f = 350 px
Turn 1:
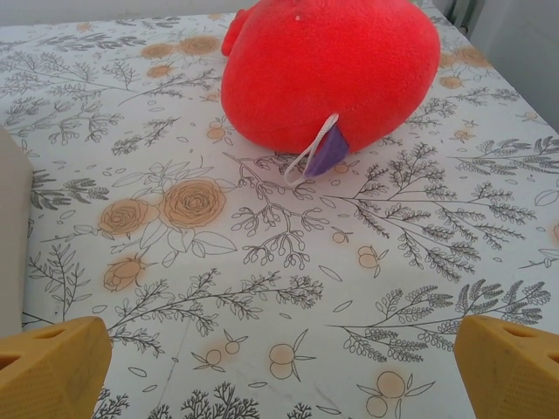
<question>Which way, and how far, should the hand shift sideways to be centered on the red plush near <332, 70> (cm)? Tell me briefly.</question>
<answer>About 2.4 centimetres to the right.</answer>
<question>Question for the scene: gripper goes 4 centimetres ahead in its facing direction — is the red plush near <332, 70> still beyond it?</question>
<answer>yes</answer>
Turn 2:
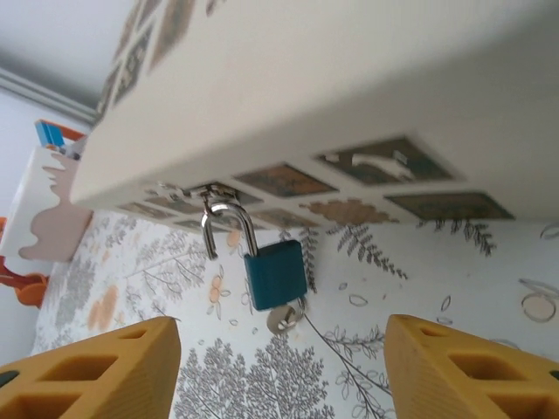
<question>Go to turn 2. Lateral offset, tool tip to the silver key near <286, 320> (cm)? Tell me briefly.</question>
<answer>Something like 0.2 centimetres to the right.</answer>
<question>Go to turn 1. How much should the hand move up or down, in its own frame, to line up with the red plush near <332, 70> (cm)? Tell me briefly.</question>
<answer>Estimate: 5.9 centimetres up.</answer>
